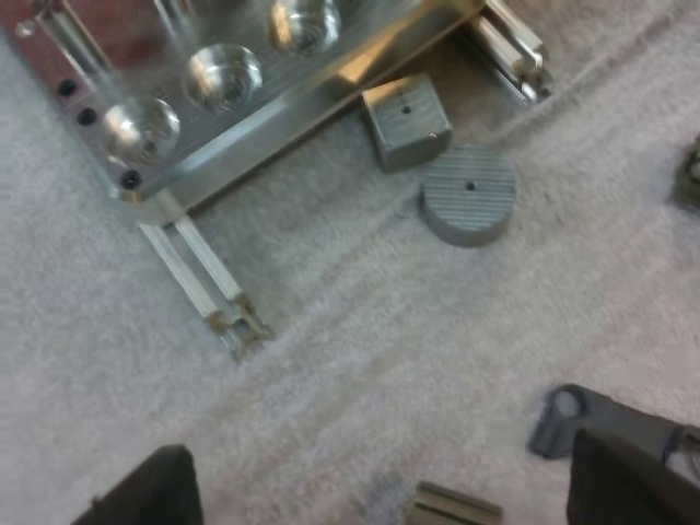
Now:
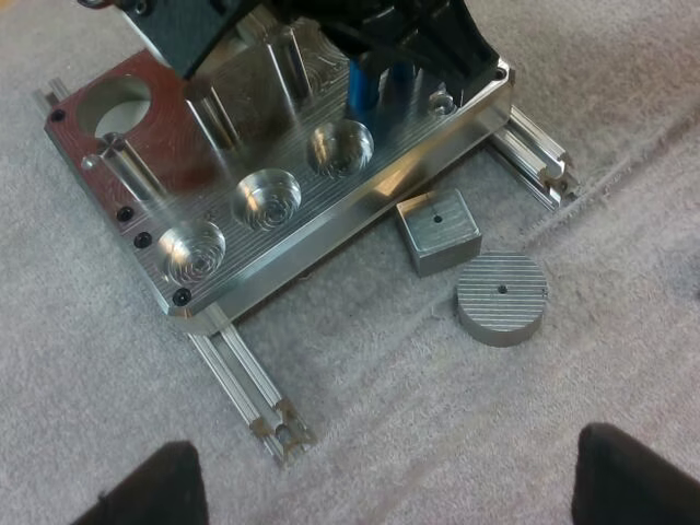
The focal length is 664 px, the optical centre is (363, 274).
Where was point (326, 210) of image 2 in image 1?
[287, 92]
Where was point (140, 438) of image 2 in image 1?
[89, 330]
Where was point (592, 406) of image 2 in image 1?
[553, 308]
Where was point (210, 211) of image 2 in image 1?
[160, 88]
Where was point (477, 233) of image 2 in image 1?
[446, 127]
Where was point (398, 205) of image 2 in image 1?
[365, 93]
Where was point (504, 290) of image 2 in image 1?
[472, 187]
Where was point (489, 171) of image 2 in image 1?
[462, 63]
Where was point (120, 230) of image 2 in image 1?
[62, 105]
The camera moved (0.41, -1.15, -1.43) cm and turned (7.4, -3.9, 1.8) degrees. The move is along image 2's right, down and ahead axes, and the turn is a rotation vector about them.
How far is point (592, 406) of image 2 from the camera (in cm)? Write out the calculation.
Same point in image 1: (553, 308)
Lens distortion: small
Corrected for the turn = (553, 308) rotated by (-7.4, 3.9, -1.8) degrees = (609, 390)
Parallax in x = 609 - 592 = 17 px
Pixels from centre = 609 - 363 = 246 px
Depth = (focal length × move right - pixels from centre × move ahead) / parallax = (664 × 0.41 - 246 × (-1.43)) / 17 = (272.24 - (-351.78)) / 17 = 624.02 / 17 = 36.7 cm
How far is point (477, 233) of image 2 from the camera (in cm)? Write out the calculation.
Same point in image 1: (446, 127)
Lens distortion: small
Corrected for the turn = (446, 127) rotated by (-7.4, 3.9, -1.8) degrees = (487, 211)
Parallax in y = 211 - 233 = -22 px
Pixels from centre = 211 - 274 = -63 px
Depth = (focal length × move down - pixels from centre × move ahead) / parallax = (664 × (-1.15) - (-63) × (-1.43)) / (-22) = (-763.6 - 90.09) / (-22) = -853.69 / (-22) = 38.8 cm
